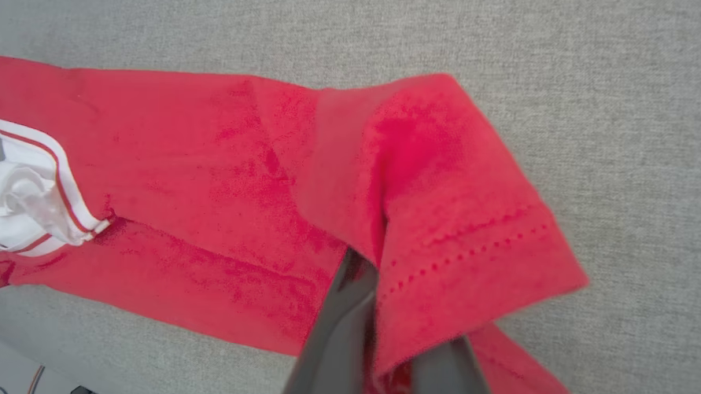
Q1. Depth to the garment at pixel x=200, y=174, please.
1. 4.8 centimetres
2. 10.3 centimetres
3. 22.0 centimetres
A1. 3

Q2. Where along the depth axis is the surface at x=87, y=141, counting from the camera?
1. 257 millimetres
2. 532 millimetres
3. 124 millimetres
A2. 1

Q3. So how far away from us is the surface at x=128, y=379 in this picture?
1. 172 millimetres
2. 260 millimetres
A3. 2

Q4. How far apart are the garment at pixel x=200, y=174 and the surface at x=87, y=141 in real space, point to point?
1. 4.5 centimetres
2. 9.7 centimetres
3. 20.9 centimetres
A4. 2

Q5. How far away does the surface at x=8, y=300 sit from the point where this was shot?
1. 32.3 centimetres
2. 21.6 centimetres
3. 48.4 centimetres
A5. 1

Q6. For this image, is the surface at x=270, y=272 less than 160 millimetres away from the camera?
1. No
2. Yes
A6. 1

